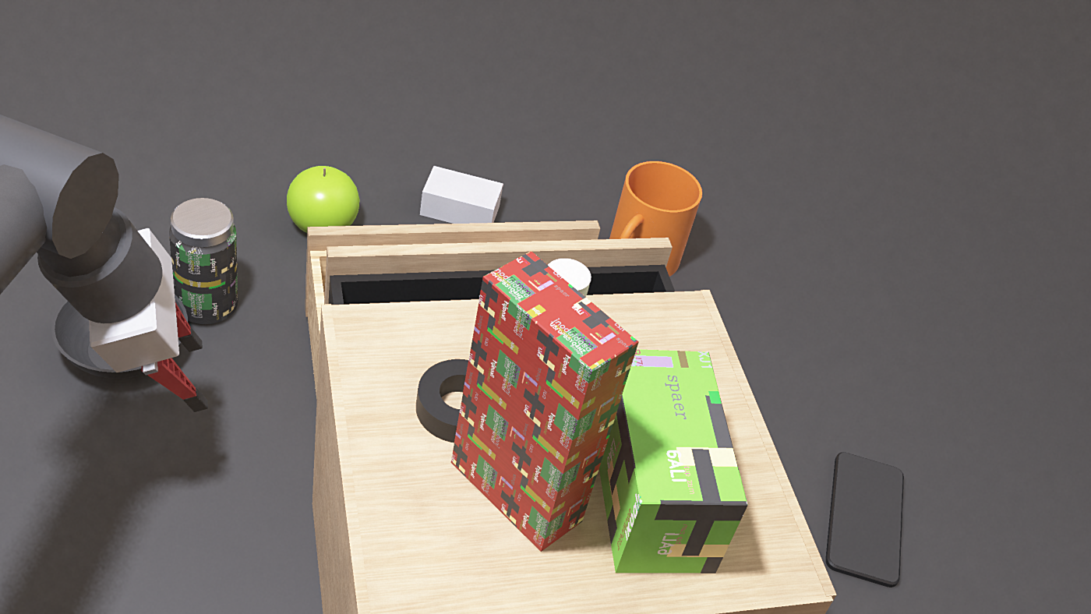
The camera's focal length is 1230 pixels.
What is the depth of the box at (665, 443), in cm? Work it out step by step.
Real span ≈ 14.9 cm
Opposite edges: (651, 350), (686, 572)
Apparent span = √((686 − 651)² + (572 − 350)²) = 225 px
Distance from the camera = focal length × real span ÷ apparent span = 1230 × 14.9 ÷ 225 = 81.5 cm
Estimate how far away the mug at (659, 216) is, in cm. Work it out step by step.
Real span ≈ 8.3 cm
Opposite edges: (619, 203), (691, 227)
Apparent span = √((691 − 619)² + (227 − 203)²) = 76 px
Distance from the camera = focal length × real span ÷ apparent span = 1230 × 8.3 ÷ 76 = 134.3 cm
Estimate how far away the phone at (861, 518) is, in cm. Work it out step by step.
Real span ≈ 7.0 cm
Opposite edges: (830, 516), (900, 522)
Apparent span = √((900 − 830)² + (522 − 516)²) = 70 px
Distance from the camera = focal length × real span ÷ apparent span = 1230 × 7.0 ÷ 70 = 123.0 cm
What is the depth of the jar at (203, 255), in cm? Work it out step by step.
Real span ≈ 12.9 cm
Opposite edges: (199, 198), (209, 323)
Apparent span = √((209 − 199)² + (323 − 198)²) = 125 px
Distance from the camera = focal length × real span ÷ apparent span = 1230 × 12.9 ÷ 125 = 126.9 cm
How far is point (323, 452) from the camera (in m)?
0.96
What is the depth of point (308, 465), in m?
1.14
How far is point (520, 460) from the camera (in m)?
0.77
